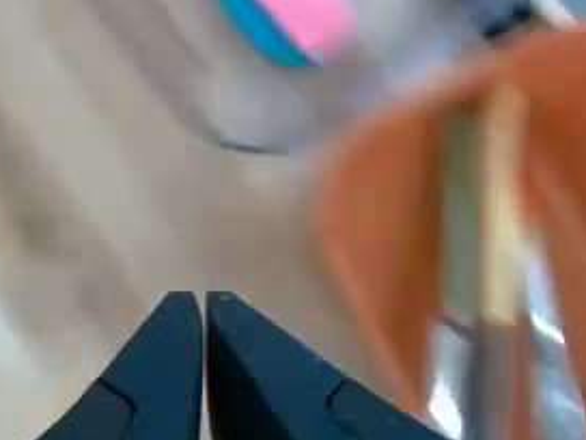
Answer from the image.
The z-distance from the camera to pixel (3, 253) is 12.6 inches.
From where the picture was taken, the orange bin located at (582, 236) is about 14.7 inches away.
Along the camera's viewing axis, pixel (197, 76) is 13.5 inches out.
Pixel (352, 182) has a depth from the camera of 12.9 inches.
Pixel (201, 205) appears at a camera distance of 13.4 inches.
